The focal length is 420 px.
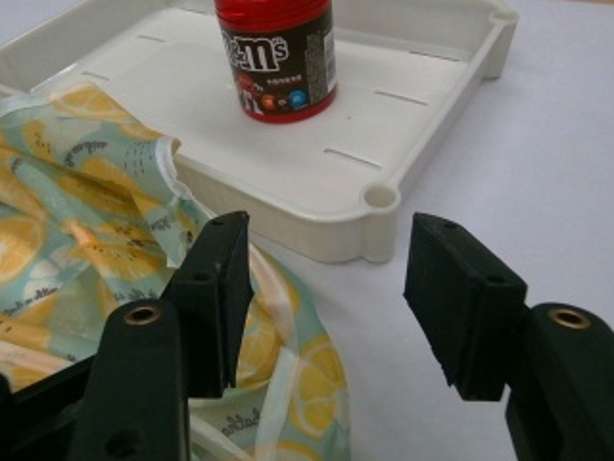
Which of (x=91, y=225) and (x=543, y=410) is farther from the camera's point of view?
(x=91, y=225)

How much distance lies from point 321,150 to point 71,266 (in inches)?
5.76

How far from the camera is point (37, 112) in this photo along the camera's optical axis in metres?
0.187

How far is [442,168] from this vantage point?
0.224m

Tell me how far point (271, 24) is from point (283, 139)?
64 mm

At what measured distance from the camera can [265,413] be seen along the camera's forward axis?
0.124 metres

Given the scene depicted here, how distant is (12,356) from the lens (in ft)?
0.454

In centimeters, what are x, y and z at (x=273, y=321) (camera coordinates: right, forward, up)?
(-1.1, 13.1, -2.9)

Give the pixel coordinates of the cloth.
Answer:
[31, 250]

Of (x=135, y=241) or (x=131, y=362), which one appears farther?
(x=135, y=241)

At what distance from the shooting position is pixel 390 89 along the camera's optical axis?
27.0 cm

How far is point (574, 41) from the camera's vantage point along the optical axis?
0.287 metres

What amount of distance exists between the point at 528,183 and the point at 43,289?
0.811 feet

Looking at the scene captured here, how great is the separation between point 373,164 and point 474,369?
0.163 metres

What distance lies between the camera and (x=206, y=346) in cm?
7.5

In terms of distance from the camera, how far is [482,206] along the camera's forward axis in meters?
0.205

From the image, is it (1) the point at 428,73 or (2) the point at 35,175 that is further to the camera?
(1) the point at 428,73

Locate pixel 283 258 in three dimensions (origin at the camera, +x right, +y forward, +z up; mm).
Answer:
(-12, 198, -13)
